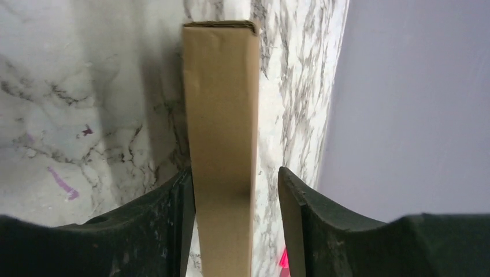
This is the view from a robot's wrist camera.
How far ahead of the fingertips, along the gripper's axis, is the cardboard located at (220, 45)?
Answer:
0.013 m
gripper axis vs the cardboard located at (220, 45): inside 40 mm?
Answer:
no
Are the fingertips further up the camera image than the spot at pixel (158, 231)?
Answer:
yes
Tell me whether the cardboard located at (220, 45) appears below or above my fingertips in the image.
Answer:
above
